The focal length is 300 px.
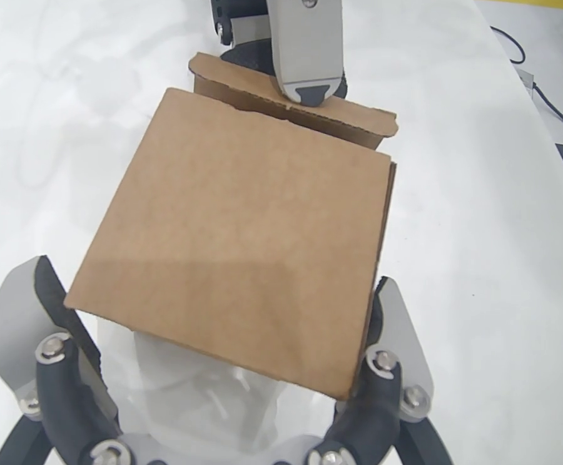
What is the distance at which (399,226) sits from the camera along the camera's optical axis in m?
0.201

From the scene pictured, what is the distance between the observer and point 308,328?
0.266 ft

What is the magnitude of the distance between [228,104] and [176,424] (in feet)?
0.470

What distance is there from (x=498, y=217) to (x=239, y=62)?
194 mm

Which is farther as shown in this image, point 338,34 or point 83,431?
point 338,34

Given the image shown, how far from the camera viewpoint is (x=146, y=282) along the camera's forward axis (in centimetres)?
7.5

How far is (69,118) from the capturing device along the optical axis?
0.179 m

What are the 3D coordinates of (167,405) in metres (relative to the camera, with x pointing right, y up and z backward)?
(-0.054, -0.084, -0.130)

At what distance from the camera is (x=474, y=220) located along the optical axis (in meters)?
0.217

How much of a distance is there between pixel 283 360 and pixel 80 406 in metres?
0.051

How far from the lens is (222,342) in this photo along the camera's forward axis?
0.076m

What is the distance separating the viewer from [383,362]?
0.083 metres

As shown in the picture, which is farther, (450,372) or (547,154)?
(547,154)

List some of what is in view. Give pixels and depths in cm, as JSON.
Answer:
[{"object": "brown cardboard carton", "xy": [241, 223], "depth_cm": 9.0}]

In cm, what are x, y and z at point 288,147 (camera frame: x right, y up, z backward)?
(0.2, 2.8, -10.4)

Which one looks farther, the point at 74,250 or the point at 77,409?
the point at 74,250

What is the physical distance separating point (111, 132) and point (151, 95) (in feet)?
0.128

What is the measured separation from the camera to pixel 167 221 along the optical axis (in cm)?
8.4
